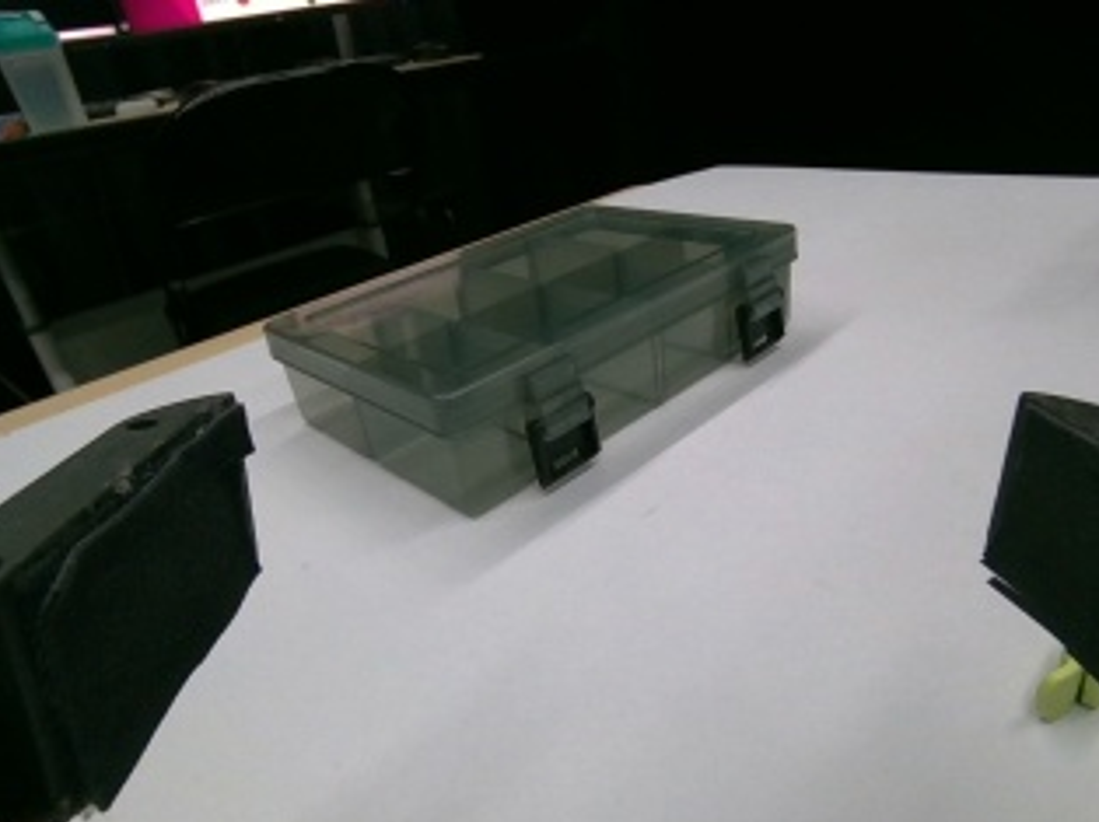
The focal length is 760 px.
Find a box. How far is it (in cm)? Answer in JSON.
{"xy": [540, 348], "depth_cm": 25.5}
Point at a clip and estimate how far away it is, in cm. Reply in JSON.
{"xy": [1069, 687], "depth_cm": 15.7}
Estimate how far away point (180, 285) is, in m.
1.135
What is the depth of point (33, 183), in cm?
140.9
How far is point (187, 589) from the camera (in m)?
0.078
